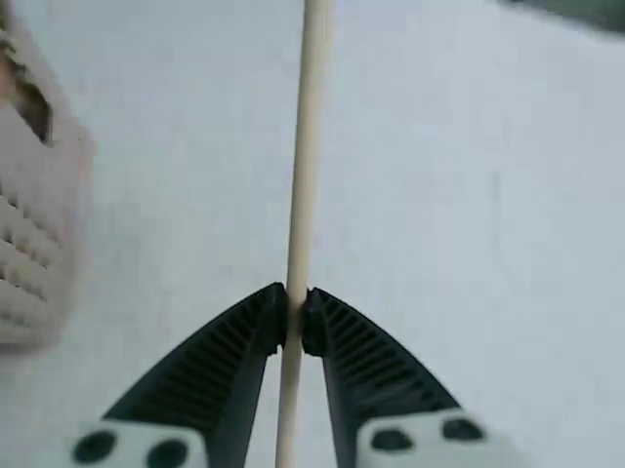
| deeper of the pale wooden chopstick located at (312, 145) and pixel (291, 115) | Pixel (291, 115) |
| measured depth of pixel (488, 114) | 37.6 cm |
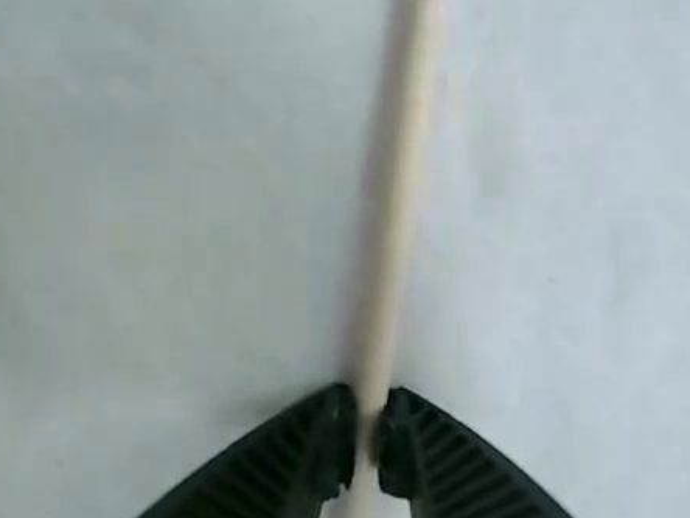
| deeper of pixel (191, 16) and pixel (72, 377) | Pixel (72, 377) |
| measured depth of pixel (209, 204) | 12.2 cm |
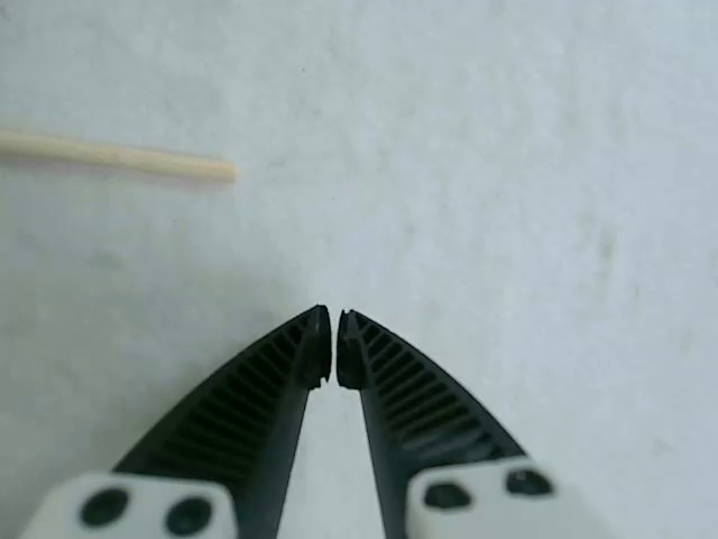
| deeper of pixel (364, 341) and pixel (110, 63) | Pixel (110, 63) |
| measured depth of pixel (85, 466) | 16.0 cm |
